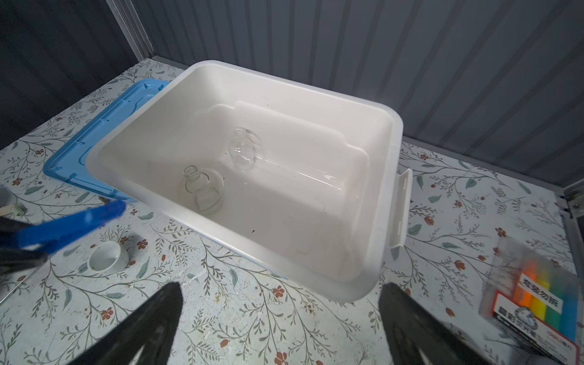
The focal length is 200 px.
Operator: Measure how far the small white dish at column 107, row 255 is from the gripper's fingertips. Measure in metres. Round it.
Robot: around 0.37 metres
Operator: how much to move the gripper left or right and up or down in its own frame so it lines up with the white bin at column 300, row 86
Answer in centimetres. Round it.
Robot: 3 centimetres right / 6 centimetres up
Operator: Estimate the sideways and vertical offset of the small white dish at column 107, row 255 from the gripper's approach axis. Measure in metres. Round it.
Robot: 0.27 metres left / 0.16 metres down
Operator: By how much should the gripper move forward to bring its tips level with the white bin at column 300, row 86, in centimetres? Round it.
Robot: around 26 centimetres
